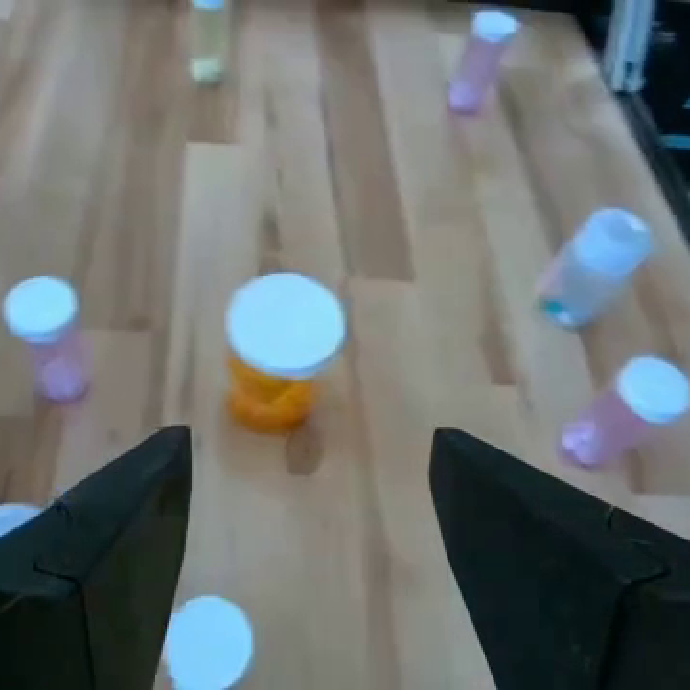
is the small pink bottle near (643, 403) thinner than 6 centimetres across
Yes

The white-capped bottle near (610, 248) — real length? No need to be exact. Spell it out.
Seven centimetres

Quick one: is the white-capped bottle near (610, 248) under 1 centimetre wide?
No

From this vantage point, how far off is the white-capped bottle near (610, 248)? No need to be exact. Spell it out.
Twenty-nine centimetres

Looking at this photo, what's the depth of the small pink bottle near (643, 403)? No need to be exact. Spell it out.
Twenty-four centimetres

Between the small pink bottle near (643, 403) and the yellowish bottle near (206, 37), how far is it? No need to be exact. Spell it out.
Thirty-two centimetres

